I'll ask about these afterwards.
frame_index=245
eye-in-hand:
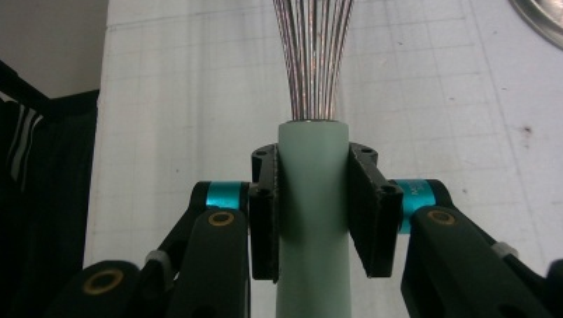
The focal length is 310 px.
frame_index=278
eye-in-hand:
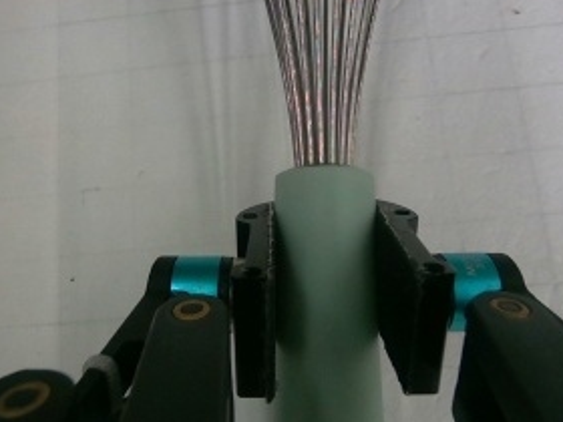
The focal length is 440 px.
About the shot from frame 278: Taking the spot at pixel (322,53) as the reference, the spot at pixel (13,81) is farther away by 1.9 in.
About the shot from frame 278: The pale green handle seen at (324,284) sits 3.0 in from the camera.
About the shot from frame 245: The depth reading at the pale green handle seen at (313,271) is 3.1 in.
